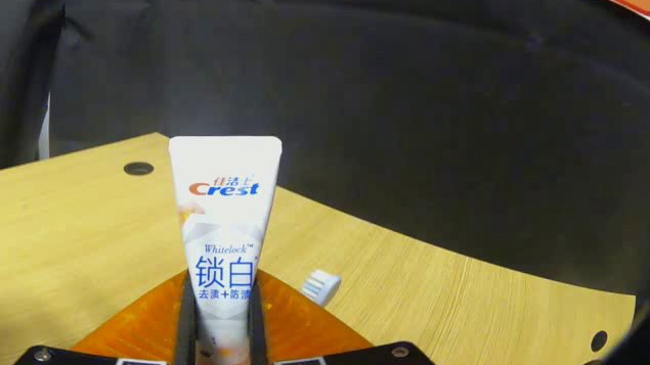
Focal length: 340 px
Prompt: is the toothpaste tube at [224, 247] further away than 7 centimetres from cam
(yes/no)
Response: Yes

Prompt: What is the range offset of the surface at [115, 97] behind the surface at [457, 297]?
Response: Depth difference is 24.7 centimetres.

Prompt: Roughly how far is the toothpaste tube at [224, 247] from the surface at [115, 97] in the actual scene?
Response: roughly 64.1 centimetres

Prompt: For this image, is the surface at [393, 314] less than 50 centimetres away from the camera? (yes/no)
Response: Yes

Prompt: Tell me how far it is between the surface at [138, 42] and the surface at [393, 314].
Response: approx 63.0 centimetres

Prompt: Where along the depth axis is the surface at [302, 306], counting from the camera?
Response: 12.1 centimetres from the camera.

